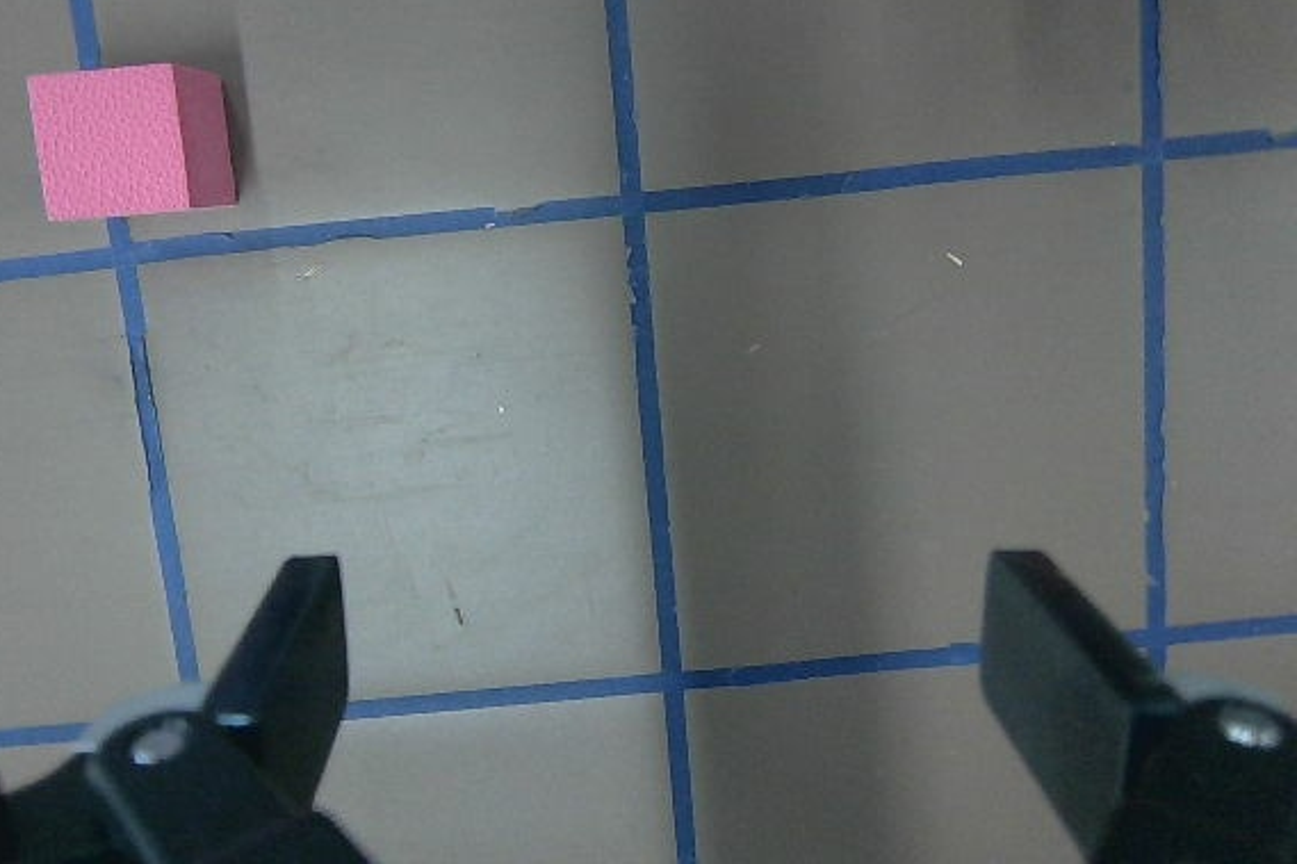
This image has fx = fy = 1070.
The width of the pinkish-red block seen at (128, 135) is 7.8 cm.
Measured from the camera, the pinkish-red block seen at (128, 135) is 43.3 cm away.
